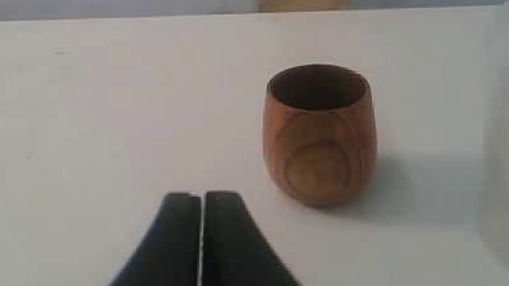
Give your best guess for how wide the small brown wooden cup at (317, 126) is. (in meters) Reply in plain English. To grasp the small brown wooden cup at (317, 126), the gripper must open about 0.071m.
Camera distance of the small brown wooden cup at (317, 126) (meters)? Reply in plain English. The small brown wooden cup at (317, 126) appears at a camera distance of 0.387m.
